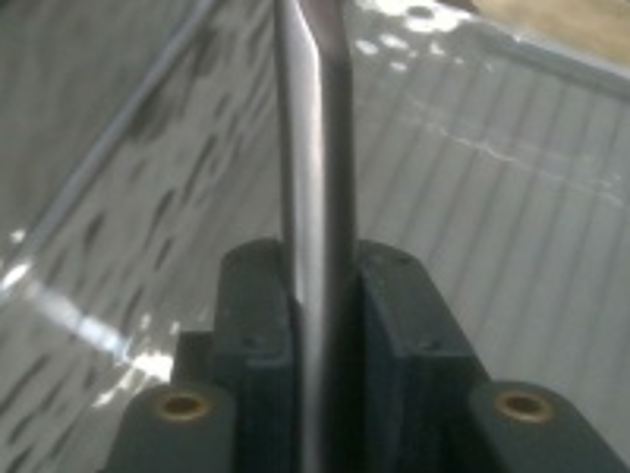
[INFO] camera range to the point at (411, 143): 9 inches.
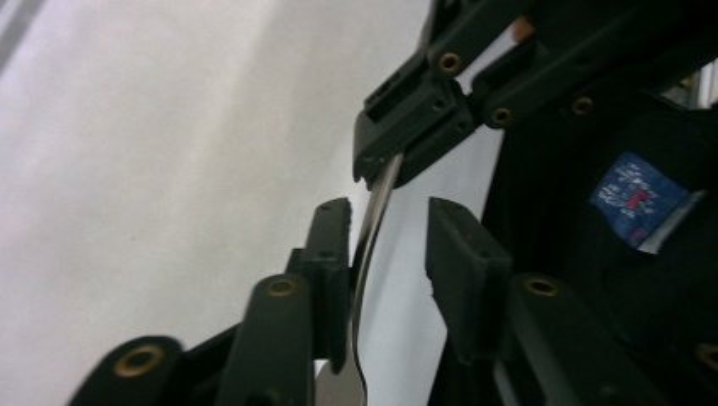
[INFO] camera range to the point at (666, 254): 8 inches.
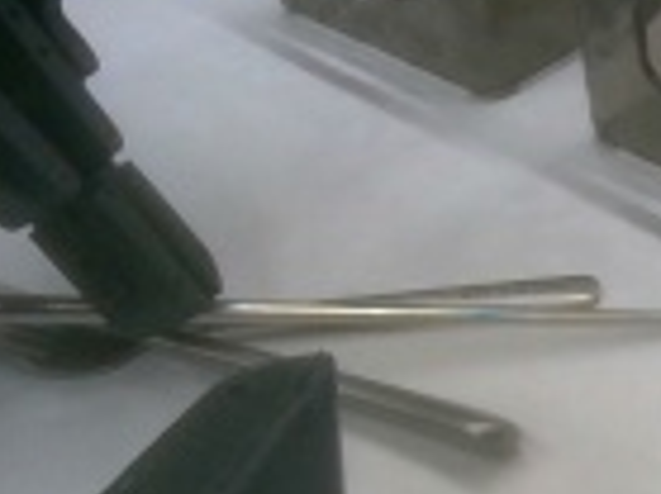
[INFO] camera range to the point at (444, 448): 10 inches.
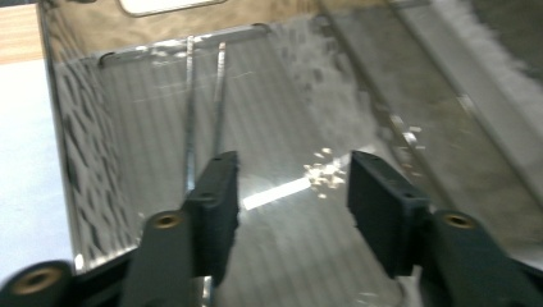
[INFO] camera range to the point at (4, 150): 7 inches.
